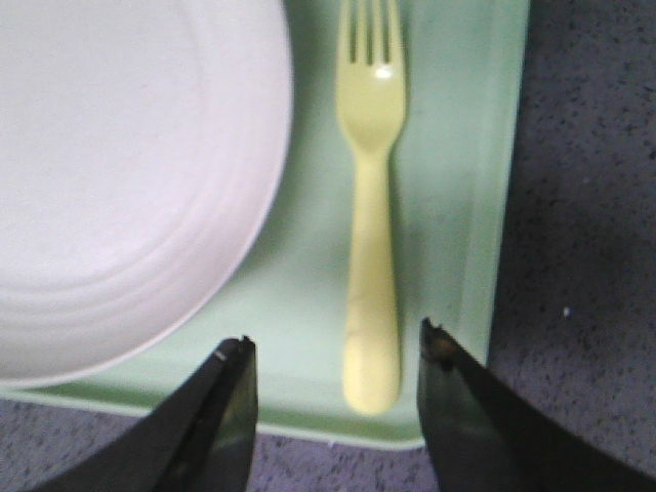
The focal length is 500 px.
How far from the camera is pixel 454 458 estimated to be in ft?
0.276

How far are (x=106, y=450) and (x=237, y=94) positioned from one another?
15.8 cm

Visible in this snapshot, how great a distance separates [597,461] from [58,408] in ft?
0.741

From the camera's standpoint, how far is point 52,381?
7.29 inches

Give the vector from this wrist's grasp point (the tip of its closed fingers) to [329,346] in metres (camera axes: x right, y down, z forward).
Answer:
(-0.001, 0.015, 0.094)

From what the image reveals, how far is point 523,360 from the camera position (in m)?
0.206

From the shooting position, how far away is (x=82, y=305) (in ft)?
0.677

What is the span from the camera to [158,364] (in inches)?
8.54

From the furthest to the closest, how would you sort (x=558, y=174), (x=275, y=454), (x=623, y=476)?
1. (x=275, y=454)
2. (x=558, y=174)
3. (x=623, y=476)

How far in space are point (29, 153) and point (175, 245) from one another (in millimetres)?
73

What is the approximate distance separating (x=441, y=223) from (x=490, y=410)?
12.8cm

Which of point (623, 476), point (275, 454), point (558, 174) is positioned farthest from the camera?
point (275, 454)

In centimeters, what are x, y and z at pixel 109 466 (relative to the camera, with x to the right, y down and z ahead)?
(-2.8, 3.1, 6.7)

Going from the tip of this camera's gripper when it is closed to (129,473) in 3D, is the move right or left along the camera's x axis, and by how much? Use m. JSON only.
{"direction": "left", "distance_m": 0.028}

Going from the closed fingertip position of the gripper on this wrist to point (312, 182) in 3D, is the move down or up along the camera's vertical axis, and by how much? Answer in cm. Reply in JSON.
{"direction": "up", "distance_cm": 5.3}

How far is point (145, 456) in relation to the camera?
69 mm

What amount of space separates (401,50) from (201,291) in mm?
118

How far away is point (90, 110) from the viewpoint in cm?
20.9

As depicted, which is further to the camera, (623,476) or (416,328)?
(416,328)

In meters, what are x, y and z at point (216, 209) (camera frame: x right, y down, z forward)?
(-0.044, -0.010, 0.205)

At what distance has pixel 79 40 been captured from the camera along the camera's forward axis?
206 mm

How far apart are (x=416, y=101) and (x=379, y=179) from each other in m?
0.034

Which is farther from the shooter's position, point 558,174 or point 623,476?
point 558,174

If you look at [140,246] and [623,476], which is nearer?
[623,476]

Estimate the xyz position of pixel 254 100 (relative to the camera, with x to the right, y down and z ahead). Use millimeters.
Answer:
(-28, -52, 199)

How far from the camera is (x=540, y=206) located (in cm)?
20.0

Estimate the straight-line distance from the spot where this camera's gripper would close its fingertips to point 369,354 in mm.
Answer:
87
